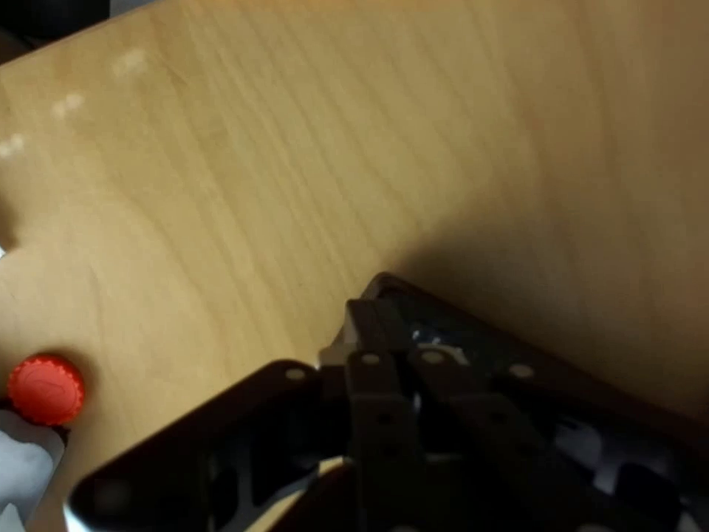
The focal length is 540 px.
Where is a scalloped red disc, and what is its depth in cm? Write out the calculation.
Pixel: (45, 389)
Endpoints: (23, 361), (72, 421)
Apparent size = √((72 − 23)² + (421 − 361)²) = 77 px
Real size ≈ 3.3 cm
Distance from the camera = focal length × real size / apparent size = 540 × 3.3 / 77 = 23.1 cm
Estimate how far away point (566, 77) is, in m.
0.180
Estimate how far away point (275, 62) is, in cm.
18.5
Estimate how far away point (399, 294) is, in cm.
18.6
